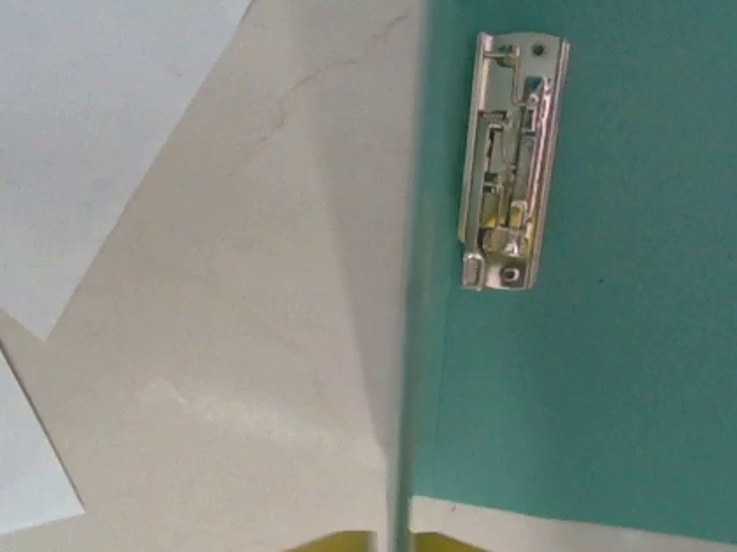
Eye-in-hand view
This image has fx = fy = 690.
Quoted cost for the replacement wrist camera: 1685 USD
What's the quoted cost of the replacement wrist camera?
The quoted cost is 1685 USD.
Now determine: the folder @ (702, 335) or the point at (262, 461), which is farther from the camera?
the point at (262, 461)
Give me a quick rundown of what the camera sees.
A teal folder with a metal clip fills the right side, with its edge running down the middle of the view. White papers lie on a pale beige surface to the left. Bits of yellow-green show at the bottom edge, probably the gripper's fingers.
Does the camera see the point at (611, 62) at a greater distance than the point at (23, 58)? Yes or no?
no
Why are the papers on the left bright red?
They aren't red, the papers on the left are white.
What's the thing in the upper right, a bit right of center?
It's a shiny metal clip mechanism, like the kind used to hold papers in a file.
